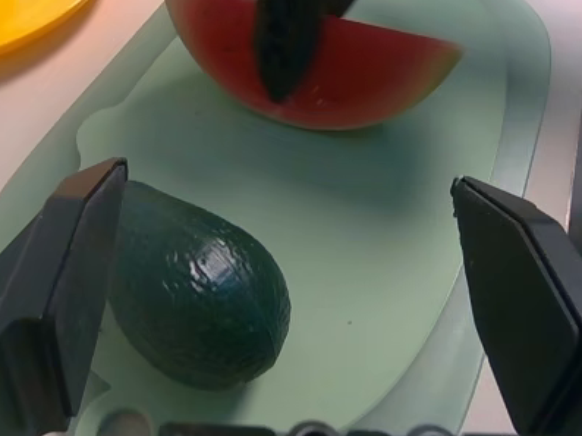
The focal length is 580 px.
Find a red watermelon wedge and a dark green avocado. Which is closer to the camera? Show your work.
Red watermelon wedge: at (370, 74), depth ~ 24.5 cm
Dark green avocado: at (198, 298), depth ~ 17.3 cm
Depths: 17.3 < 24.5
Closer: dark green avocado
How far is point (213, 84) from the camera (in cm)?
31.1
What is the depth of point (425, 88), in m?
0.253
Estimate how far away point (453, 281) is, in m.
0.240
